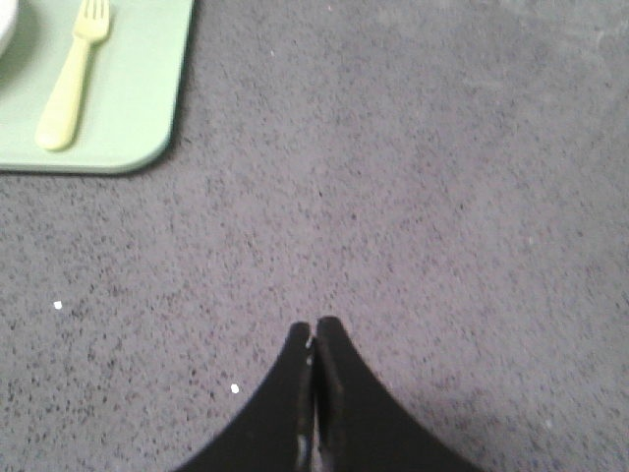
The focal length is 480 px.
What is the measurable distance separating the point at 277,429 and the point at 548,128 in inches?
14.44

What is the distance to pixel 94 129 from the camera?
330 mm

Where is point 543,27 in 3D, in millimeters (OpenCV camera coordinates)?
(212, -181, 447)

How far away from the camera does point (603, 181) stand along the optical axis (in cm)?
34.4

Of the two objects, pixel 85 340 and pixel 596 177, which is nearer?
pixel 85 340

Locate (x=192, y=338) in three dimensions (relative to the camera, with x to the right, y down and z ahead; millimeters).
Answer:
(-63, 60, 256)

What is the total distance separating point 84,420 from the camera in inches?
9.07

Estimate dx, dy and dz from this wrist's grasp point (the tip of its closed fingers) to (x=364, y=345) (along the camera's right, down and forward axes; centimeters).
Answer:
(2.5, 3.3, 14.5)

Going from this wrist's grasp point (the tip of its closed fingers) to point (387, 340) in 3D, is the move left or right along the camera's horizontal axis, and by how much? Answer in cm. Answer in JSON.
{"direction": "right", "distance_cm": 3.9}

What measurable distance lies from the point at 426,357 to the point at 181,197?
17.5cm

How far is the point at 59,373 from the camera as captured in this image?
24.1 centimetres

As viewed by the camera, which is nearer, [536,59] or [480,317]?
[480,317]

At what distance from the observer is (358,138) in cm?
34.9

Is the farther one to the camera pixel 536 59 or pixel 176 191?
pixel 536 59

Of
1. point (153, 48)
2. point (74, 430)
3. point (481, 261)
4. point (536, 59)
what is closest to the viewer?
point (74, 430)

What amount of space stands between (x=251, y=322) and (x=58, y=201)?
0.468 feet

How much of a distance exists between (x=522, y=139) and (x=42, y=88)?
0.350 meters

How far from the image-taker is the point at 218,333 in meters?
0.259

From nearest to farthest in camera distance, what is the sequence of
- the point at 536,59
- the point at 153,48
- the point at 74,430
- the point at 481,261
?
the point at 74,430, the point at 481,261, the point at 153,48, the point at 536,59

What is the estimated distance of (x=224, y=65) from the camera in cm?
38.1

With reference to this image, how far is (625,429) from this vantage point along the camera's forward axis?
24.7 cm

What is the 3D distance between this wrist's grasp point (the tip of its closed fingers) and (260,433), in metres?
0.048

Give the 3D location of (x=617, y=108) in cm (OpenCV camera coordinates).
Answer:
(24.5, -9.3, 39.0)

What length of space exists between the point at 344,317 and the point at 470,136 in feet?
0.582

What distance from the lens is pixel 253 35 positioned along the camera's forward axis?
15.94 inches

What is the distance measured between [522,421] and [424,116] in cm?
21.9

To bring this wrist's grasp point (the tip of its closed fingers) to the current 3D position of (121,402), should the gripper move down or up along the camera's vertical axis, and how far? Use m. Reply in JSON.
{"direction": "down", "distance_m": 0.054}
